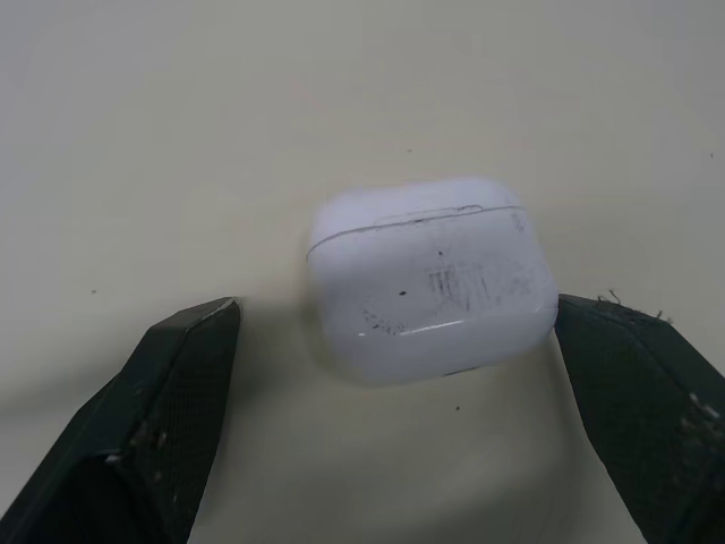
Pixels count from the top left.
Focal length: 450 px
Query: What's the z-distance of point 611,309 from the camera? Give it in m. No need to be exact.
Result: 0.08
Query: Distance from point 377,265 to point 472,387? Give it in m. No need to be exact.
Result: 0.04
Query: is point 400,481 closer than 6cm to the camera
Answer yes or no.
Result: No
